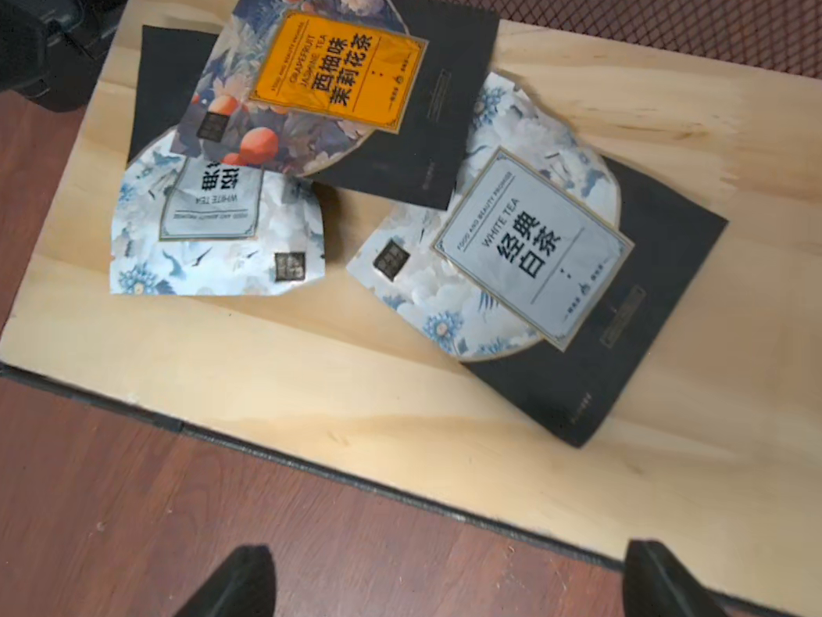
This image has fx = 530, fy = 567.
1. Please, the length of the orange label located at (338,68)?
5.2 cm
2. I want to know how far the orange label located at (338,68) is from the camera.
17.8 cm
